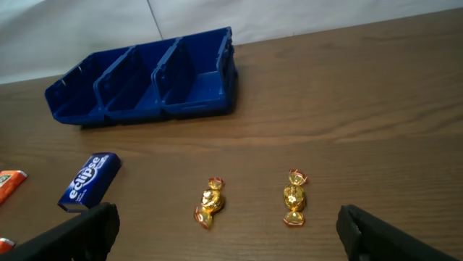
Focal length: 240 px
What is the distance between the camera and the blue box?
approximately 28.5 cm
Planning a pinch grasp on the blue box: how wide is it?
approximately 4.1 cm
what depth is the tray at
approximately 47.8 cm
